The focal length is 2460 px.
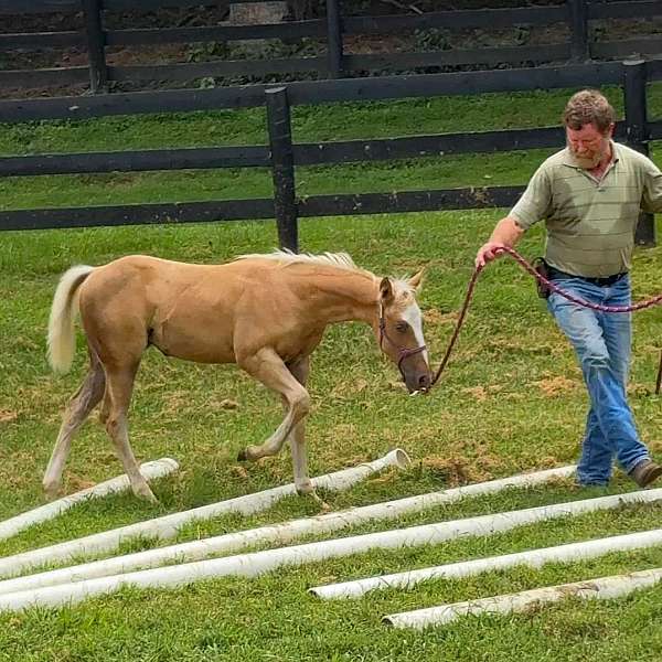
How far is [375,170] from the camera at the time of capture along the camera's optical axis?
26539 mm

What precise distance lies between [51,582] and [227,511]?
2.54 metres

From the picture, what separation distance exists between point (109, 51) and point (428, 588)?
88.4ft

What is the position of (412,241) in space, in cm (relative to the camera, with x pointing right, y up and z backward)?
(70, 78, -2134)

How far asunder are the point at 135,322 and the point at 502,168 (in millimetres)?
12544

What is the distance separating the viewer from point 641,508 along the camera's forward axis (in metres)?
11.3

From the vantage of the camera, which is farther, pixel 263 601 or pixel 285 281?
pixel 285 281

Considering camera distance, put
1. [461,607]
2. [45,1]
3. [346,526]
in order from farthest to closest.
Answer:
1. [45,1]
2. [346,526]
3. [461,607]

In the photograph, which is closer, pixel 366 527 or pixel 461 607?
pixel 461 607

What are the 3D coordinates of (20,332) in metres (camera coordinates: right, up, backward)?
(-2.39, -0.01, -18.93)

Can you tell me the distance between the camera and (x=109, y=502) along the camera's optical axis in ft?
43.2

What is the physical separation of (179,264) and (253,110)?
16482mm

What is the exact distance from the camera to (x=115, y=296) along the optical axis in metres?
13.5

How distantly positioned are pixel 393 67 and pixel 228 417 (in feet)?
44.8

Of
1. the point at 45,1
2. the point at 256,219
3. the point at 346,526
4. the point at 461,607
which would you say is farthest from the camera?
the point at 45,1

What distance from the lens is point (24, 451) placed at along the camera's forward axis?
15439 millimetres

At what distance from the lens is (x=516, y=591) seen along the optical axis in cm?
939

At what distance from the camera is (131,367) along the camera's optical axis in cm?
1372

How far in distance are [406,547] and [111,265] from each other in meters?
3.75

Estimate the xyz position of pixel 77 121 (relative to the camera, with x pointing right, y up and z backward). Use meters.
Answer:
(-3.13, 2.58, -30.38)

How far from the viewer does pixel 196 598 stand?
942cm

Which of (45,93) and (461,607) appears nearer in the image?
(461,607)

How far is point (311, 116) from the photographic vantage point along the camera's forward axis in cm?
2978
